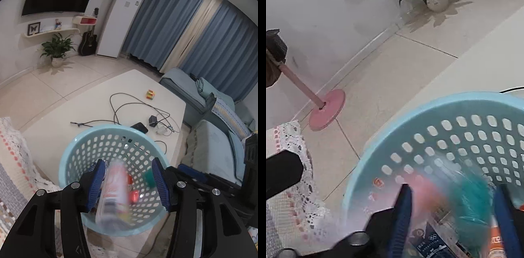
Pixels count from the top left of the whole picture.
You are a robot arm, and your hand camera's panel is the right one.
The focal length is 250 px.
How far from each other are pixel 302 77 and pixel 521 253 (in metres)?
1.957

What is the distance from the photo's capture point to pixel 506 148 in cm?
29.8

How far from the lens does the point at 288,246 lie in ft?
0.716

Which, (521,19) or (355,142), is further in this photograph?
(355,142)

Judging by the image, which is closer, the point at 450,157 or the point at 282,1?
the point at 450,157

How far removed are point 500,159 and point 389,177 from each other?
15.8cm

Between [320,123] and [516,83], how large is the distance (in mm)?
1415

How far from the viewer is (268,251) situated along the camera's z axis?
20.8cm

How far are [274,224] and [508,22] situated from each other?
2.706 feet

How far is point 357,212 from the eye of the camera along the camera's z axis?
0.927 ft

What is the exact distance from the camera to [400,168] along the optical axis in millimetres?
335

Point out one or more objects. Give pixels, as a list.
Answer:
- teal bag [472,197]

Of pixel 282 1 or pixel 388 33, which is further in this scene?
pixel 388 33

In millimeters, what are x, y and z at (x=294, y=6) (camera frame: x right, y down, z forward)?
(-768, -844, 1513)

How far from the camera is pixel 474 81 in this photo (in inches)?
24.98

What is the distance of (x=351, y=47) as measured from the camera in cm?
187.1

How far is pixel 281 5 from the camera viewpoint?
146.6 cm

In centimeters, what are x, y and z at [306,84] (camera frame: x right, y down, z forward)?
(-71.1, -34.3, 185.2)
